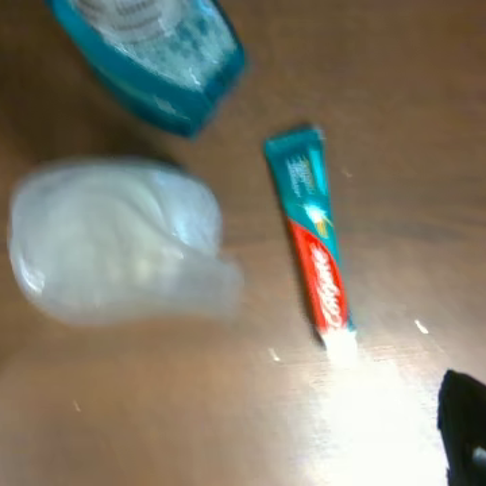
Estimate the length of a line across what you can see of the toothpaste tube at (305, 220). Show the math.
Actual span ≈ 13.5 cm
Endpoints: (291, 132), (327, 347)
Span in the image = sqrt((327 - 291)^2 + (347 - 132)^2) = 218 px
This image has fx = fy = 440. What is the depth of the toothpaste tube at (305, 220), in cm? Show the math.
Depth = focal length * actual span / span in the image = 440 * 13.5 / 218 = 27.2 cm
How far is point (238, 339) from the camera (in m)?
0.285
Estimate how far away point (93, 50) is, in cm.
13.7
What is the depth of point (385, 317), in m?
0.289
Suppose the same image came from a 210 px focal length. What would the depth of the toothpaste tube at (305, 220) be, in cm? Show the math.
Depth = focal length * actual span / span in the image = 210 * 13.5 / 218 = 13.0 cm
